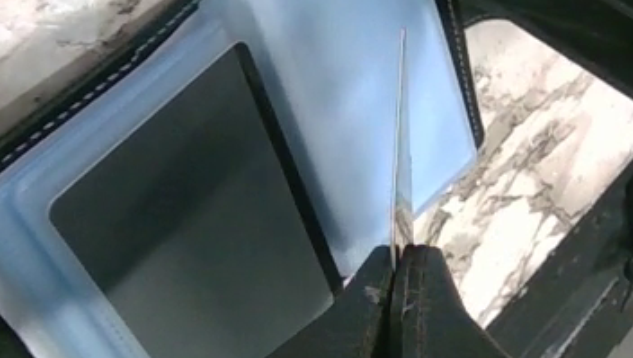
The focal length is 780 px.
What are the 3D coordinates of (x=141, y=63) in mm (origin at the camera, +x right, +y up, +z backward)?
(-34, 23, -163)

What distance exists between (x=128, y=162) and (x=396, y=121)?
0.087 meters

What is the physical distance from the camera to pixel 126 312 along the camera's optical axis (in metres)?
0.174

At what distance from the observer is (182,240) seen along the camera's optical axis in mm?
180

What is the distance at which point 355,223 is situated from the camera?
22.4 centimetres

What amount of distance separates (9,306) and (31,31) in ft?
0.167

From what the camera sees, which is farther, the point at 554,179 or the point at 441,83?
the point at 554,179

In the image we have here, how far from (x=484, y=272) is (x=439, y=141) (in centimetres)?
8.6

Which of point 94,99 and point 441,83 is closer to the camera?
point 94,99

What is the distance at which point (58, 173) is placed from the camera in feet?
0.508

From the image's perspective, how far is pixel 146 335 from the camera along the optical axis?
179 mm

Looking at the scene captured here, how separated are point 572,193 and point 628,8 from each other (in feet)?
0.594

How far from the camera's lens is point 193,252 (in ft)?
0.600

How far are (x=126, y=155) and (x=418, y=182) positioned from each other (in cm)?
10.4

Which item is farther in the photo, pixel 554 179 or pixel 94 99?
pixel 554 179

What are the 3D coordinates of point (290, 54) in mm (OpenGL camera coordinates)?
(-6, 30, -191)

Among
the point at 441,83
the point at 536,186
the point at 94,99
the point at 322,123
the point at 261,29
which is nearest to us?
the point at 94,99

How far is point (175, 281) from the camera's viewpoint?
0.181 metres

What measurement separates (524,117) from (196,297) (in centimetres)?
15.9

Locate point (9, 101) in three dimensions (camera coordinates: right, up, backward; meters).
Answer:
(-0.055, 0.014, -0.153)

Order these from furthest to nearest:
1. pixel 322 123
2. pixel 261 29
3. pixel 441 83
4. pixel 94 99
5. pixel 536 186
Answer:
pixel 536 186
pixel 441 83
pixel 322 123
pixel 261 29
pixel 94 99

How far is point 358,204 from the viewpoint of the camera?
0.737 feet

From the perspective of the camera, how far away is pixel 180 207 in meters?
0.178
